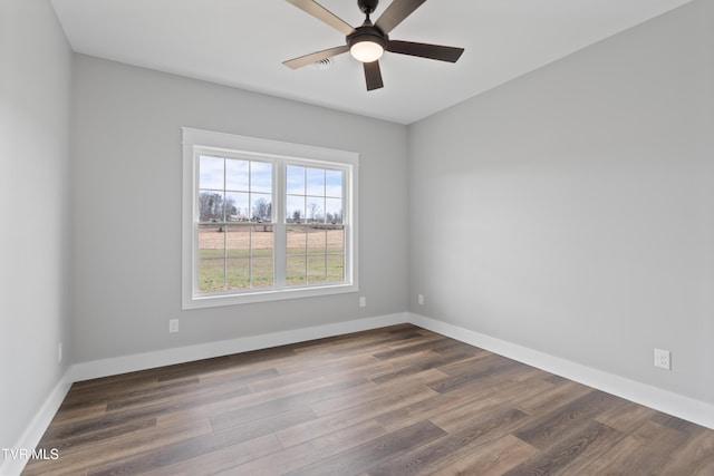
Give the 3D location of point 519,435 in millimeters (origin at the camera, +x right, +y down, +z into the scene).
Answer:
(1034, 1258, 2154)

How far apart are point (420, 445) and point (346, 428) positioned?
19.0 inches

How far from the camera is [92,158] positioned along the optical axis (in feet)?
9.80

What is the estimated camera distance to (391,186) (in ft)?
15.6

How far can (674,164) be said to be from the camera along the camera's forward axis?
2.40 meters

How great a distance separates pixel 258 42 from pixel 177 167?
4.69 ft

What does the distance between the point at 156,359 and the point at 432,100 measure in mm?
4026

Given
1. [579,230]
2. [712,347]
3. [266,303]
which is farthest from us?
[266,303]

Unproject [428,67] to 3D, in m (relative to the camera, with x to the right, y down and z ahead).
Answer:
(0.68, -1.61, 3.19)

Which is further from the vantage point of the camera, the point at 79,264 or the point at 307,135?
the point at 307,135

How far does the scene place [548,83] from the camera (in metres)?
3.16

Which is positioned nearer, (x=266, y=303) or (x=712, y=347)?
(x=712, y=347)

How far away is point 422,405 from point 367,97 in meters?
3.20

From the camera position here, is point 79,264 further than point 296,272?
No

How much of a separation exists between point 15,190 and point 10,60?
2.13 feet

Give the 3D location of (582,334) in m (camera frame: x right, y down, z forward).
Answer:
(1.95, 0.84, 2.91)

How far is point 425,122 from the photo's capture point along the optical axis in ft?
15.0

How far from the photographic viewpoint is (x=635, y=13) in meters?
2.44

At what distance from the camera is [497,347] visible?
3.63 metres

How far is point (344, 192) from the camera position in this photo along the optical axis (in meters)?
4.48

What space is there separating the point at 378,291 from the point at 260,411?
247cm

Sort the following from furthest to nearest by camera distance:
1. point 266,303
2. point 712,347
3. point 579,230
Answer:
point 266,303 → point 579,230 → point 712,347

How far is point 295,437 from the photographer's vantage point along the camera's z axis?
2.12m
